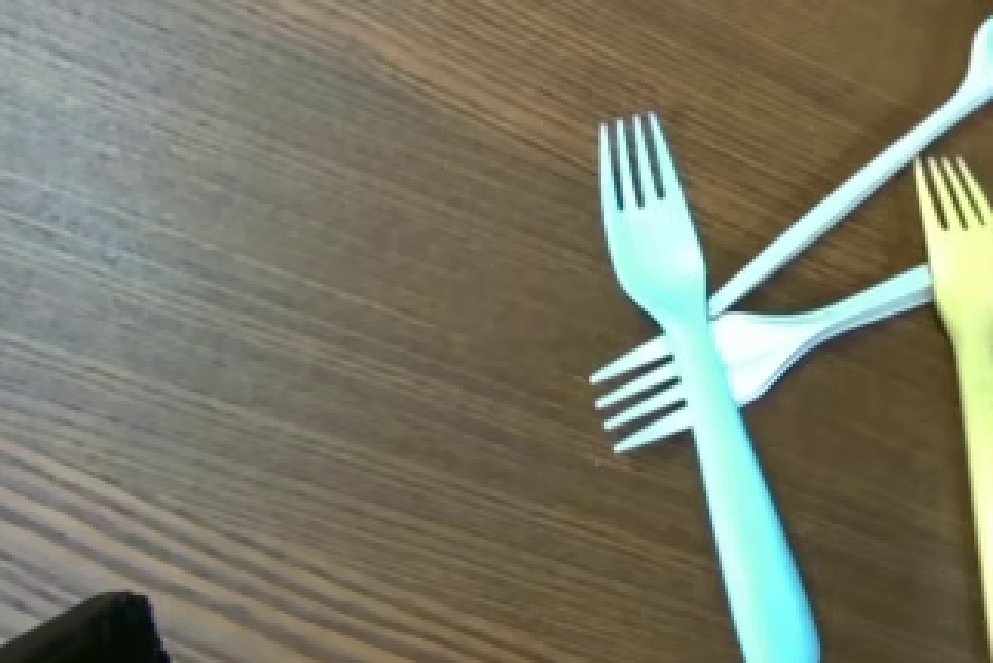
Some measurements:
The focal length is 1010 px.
<question>Which vertical edge of the frame is the closest one to the yellow fork seen at (960, 223), left or right?</question>
<answer>Right</answer>
<question>Relative to the yellow fork seen at (960, 223), does the gripper go away from or toward it when sliding slightly right in the camera's view?</question>
<answer>Toward</answer>
<question>If the picture loses rows of pixels from its bottom, does the white fork seen at (760, 337) outlast the pale blue fork seen at (646, 211)?</question>
<answer>No</answer>
<question>Mirror this picture across its horizontal midline: is the white fork seen at (760, 337) now right or left of centre?</question>
<answer>Right</answer>
<question>Which vertical edge of the frame is the closest one to the pale blue fork seen at (646, 211), right or left?</question>
<answer>Right</answer>
